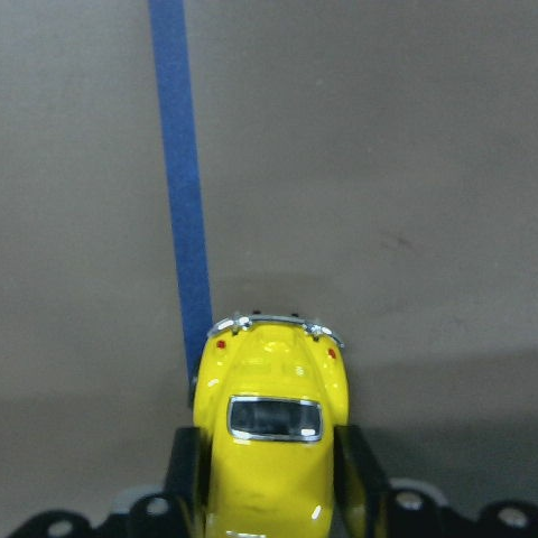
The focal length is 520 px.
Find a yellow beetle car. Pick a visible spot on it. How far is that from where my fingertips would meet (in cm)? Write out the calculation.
Where the fingertips would meet: pixel (268, 460), depth ≈ 16.0 cm
Yellow beetle car: pixel (272, 387), depth ≈ 14.5 cm
Forward = object depth - fingertip depth = 14.5 - 16.0 = -1.5 cm
Right of the fingertips ≈ 0.0 cm
Down from the fingertips ≈ -2.6 cm
Straight-line distance = √(forward² + right² + down²) = √((-1.5)² + 0.0² + (-2.6)²) = 3.0 cm
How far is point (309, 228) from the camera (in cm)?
16.3
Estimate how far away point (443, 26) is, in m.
0.15
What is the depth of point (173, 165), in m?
0.16
